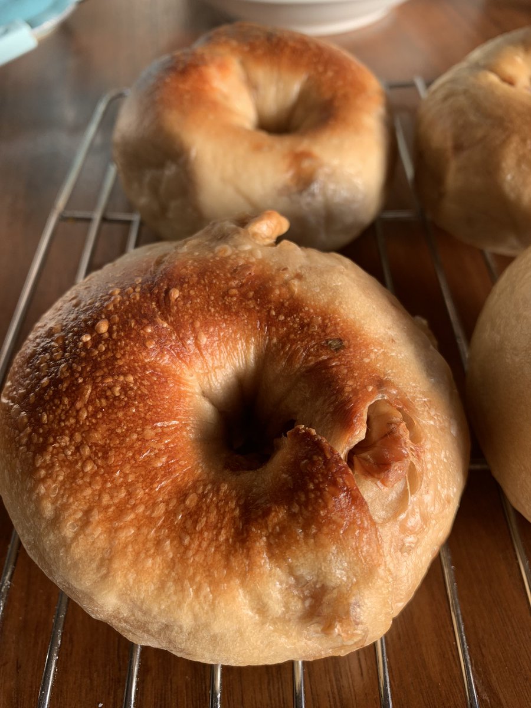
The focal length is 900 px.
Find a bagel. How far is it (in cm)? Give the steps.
Pixel: (255, 135)
Endpoints: (115, 128), (392, 141)
Apparent size = sqrt((392 - 115)**2 + (141 - 128)**2) = 277 px
Physical size ~ 9.8 cm
Distance from the camera = focal length * physical size / apparent size = 900 * 9.8 / 277 = 31.8 cm
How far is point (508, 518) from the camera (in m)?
0.275
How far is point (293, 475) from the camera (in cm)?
22.4
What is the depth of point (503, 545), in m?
0.272
